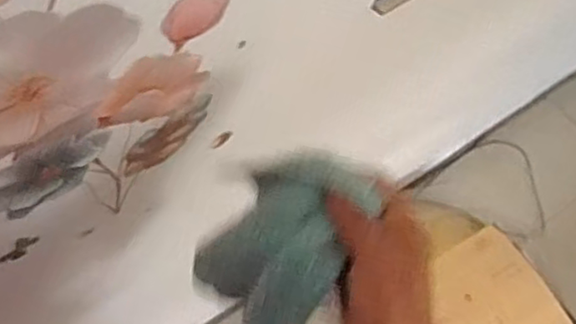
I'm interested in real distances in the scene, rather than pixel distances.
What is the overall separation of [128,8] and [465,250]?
1112 mm

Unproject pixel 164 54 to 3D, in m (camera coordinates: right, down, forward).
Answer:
(-0.073, -0.064, 0.383)

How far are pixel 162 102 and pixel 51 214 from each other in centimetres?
12.1

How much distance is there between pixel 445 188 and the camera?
5.418ft

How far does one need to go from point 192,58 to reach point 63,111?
91 millimetres

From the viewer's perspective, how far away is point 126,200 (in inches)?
20.85

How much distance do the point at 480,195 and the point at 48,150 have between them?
138.5cm

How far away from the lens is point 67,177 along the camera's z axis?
16.75 inches

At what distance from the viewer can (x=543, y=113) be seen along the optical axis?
6.105ft

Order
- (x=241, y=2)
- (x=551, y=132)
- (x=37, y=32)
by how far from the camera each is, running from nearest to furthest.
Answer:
1. (x=37, y=32)
2. (x=241, y=2)
3. (x=551, y=132)

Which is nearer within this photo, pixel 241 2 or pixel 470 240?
pixel 241 2

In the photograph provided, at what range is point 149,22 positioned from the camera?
0.346 m

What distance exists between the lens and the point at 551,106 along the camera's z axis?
1846 mm

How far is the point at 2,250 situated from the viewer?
45.4 centimetres

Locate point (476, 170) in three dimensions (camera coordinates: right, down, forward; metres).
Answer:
(0.440, 0.019, 1.635)

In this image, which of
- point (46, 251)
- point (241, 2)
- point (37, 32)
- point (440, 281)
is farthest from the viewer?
point (440, 281)

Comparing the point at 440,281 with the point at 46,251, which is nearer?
the point at 46,251

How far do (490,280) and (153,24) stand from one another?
1.101 meters

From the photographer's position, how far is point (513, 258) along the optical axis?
1.323 m

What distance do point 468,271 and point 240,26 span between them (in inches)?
39.88

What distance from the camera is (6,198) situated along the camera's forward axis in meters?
0.394

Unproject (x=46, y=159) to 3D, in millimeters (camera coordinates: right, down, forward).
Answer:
(-149, -2, 389)

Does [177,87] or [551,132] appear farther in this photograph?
[551,132]
